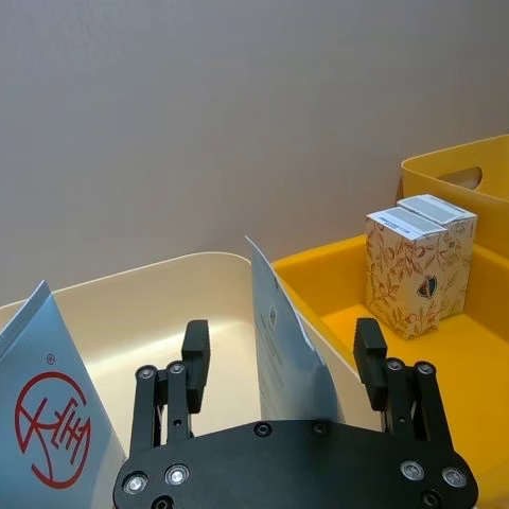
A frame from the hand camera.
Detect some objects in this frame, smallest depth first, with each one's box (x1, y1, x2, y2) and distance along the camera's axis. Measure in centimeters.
- floral cardboard box: [366, 207, 446, 338], 33.8 cm
- floral cardboard box: [399, 194, 477, 318], 34.3 cm

